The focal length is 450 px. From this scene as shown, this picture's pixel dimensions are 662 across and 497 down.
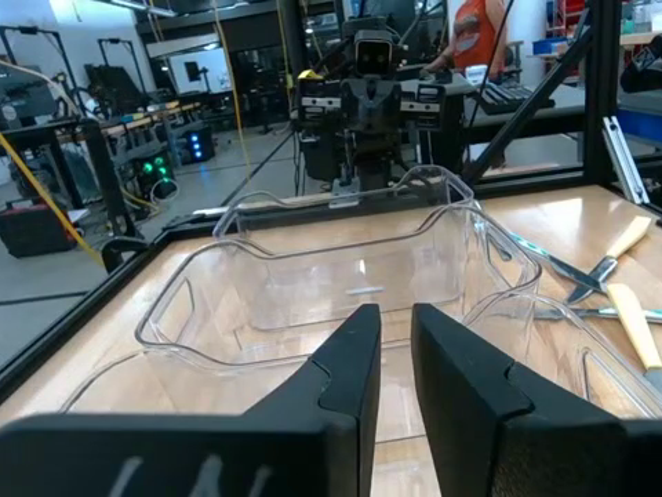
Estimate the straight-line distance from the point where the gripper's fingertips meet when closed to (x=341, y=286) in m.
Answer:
0.362

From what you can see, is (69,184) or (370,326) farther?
(69,184)

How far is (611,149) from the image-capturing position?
2.151 feet

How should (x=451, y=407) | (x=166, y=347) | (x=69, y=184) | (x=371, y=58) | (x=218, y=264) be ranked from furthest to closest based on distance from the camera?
(x=69, y=184)
(x=371, y=58)
(x=218, y=264)
(x=166, y=347)
(x=451, y=407)

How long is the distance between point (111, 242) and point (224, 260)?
38.4 centimetres

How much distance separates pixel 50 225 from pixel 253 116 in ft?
7.229

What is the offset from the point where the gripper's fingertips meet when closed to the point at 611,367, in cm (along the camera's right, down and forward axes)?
(17.8, 6.3, 18.7)

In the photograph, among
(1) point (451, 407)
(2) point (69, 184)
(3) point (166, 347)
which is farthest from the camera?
(2) point (69, 184)

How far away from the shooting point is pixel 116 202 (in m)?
3.802

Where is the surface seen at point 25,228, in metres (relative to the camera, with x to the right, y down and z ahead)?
(-2.605, -0.171, 3.945)

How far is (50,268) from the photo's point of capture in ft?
11.714

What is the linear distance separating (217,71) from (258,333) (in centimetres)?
500.4

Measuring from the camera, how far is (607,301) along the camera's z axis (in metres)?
0.387

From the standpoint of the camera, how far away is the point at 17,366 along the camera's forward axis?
0.457 meters

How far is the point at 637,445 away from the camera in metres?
0.033

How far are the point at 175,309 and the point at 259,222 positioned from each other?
44.8cm

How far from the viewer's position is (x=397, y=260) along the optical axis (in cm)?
45.2

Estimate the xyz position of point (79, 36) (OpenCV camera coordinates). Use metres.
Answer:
(-2.546, -2.149, 4.666)

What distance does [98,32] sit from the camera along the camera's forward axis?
186.84 inches

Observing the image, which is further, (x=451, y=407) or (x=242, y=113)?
(x=242, y=113)

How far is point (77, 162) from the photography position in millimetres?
4726

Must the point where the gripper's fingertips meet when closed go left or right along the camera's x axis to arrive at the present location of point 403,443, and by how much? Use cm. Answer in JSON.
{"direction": "right", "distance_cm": 3.0}

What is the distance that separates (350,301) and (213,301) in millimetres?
139

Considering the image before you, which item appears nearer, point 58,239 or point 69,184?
point 58,239

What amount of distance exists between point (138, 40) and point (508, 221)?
5.259 meters

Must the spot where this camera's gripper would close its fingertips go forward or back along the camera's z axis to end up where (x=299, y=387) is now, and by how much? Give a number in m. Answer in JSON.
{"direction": "back", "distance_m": 0.042}

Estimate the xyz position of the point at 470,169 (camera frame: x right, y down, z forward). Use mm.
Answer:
(230, -130, 723)
